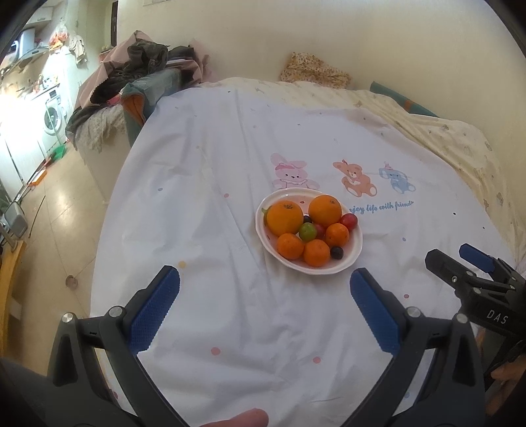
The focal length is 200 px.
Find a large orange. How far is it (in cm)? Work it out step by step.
Location: (283, 215)
Edge pixels: (266, 220), (302, 214)
Size in pixels = sqrt((302 - 266)^2 + (220 - 214)^2) = 36 px
Real size ≈ 6.0 cm
Depth = focal length * real size / size in pixels = 200 * 6.0 / 36 = 33.3 cm
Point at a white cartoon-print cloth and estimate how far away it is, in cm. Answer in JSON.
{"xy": [252, 332], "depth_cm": 21.9}
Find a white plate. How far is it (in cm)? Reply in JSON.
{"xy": [302, 196], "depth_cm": 41.1}
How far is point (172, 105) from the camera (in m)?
0.458
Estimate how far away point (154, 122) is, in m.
0.397
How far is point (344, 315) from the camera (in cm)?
25.1
